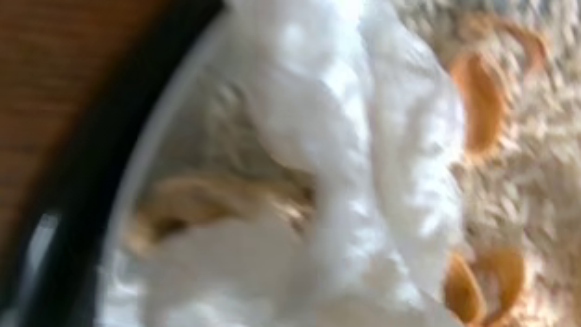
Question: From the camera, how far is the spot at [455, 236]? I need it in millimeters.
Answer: 121 millimeters

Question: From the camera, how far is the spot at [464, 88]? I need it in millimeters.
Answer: 124 millimeters

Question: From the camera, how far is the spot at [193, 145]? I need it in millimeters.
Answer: 110 millimeters

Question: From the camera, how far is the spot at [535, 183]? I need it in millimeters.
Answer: 127 millimeters

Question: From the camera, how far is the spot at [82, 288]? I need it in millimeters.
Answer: 113 millimeters

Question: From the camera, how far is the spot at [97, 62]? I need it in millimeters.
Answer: 121 millimeters

